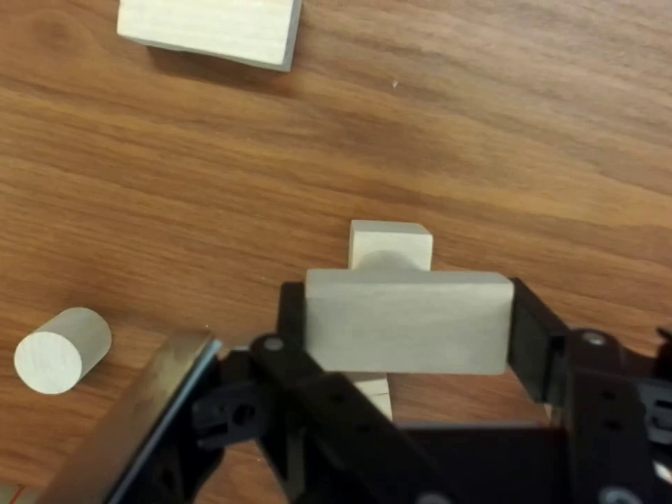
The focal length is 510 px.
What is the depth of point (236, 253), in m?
0.239
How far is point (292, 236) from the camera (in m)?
0.235
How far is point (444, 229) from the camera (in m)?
0.230
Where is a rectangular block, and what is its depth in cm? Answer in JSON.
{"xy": [408, 326], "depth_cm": 16.6}
